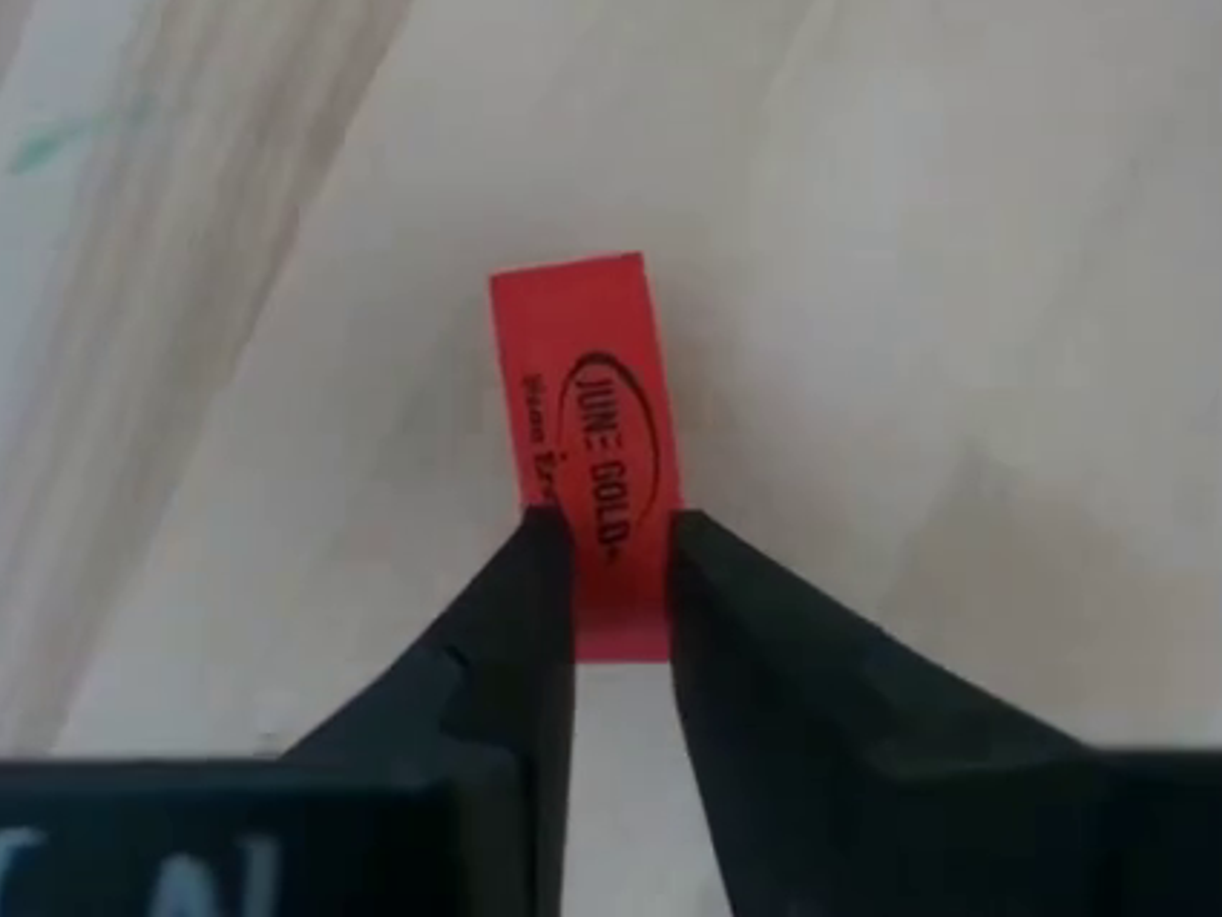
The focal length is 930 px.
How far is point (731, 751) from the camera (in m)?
0.076
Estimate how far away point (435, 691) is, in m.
0.063
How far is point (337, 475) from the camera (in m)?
0.120
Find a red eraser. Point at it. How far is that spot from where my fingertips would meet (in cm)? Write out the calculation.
Where the fingertips would meet: at (620, 555), depth ≈ 10.9 cm
Red eraser: at (585, 429), depth ≈ 9.8 cm
Ahead = object depth - fingertip depth = 9.8 - 10.9 = -1.1 cm
Right of the fingertips ≈ -0.5 cm
Down from the fingertips ≈ -1.5 cm
Total distance = sqrt(ahead^2 + right^2 + down^2) = sqrt((-1.1)^2 + (-0.5)^2 + (-1.5)^2) = 1.9 cm
